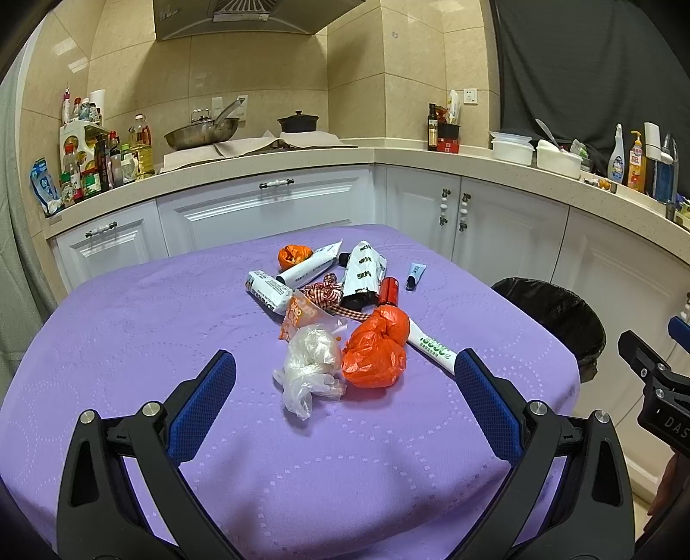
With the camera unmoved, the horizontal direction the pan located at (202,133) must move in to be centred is right.
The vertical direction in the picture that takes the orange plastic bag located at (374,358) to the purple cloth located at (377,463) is down.
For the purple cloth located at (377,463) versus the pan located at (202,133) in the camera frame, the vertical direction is down.
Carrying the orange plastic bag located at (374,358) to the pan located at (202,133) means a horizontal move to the left in the frame.
